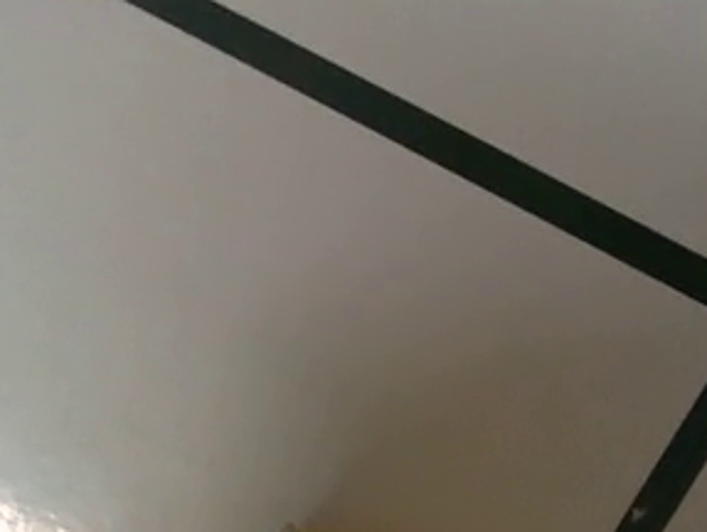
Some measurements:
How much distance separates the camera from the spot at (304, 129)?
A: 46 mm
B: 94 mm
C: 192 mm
B
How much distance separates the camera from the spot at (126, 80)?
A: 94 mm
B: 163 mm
A
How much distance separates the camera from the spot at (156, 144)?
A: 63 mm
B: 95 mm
B
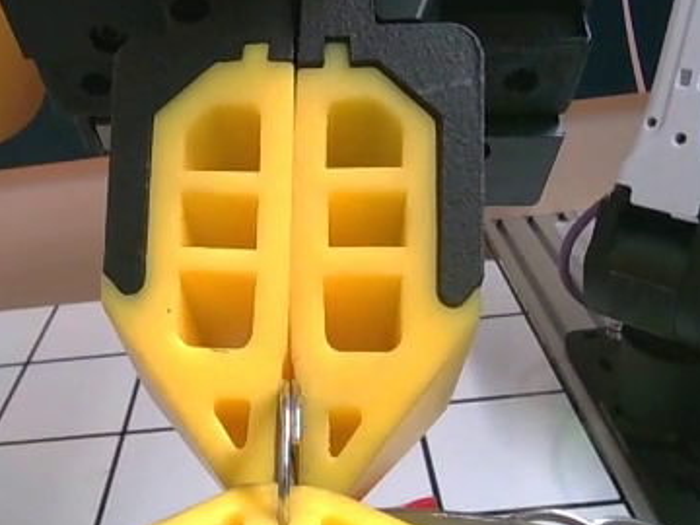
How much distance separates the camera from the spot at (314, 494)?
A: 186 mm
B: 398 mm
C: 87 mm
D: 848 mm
C
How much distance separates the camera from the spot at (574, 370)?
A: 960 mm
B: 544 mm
B
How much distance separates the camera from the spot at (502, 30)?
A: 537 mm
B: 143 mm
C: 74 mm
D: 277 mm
B
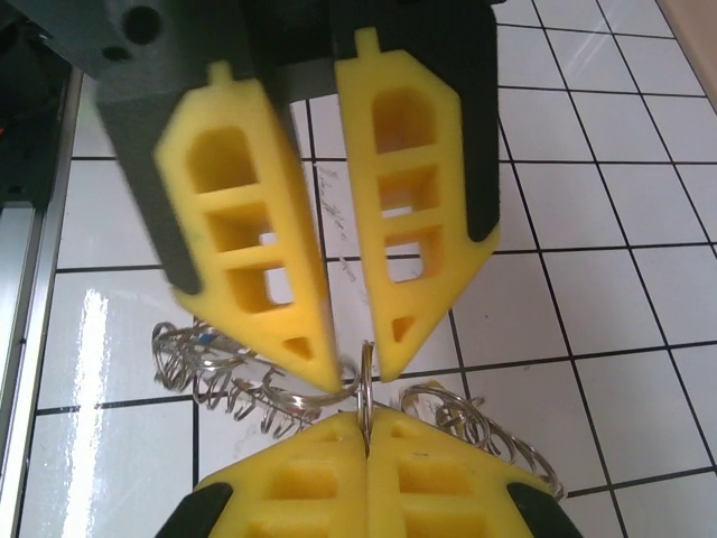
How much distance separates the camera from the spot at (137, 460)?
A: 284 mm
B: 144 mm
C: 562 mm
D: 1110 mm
A
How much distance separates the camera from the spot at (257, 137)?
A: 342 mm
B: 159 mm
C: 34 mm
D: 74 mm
D
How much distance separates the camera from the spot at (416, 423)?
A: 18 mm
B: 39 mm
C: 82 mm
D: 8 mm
C
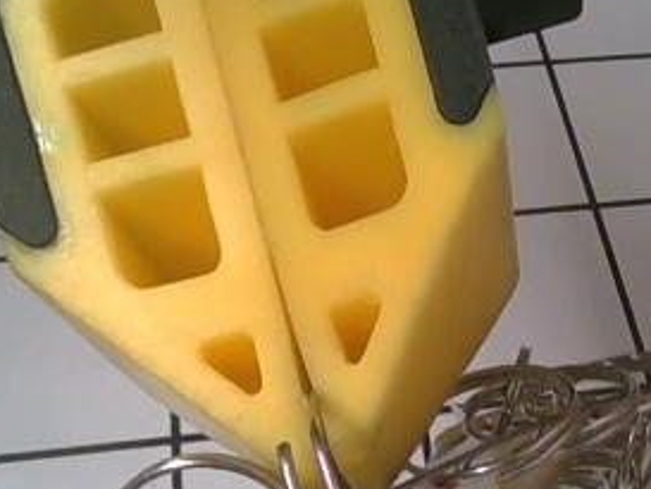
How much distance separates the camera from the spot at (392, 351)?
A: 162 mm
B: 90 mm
B
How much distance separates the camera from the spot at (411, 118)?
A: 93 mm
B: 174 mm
A
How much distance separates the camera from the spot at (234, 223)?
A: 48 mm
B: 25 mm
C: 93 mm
C
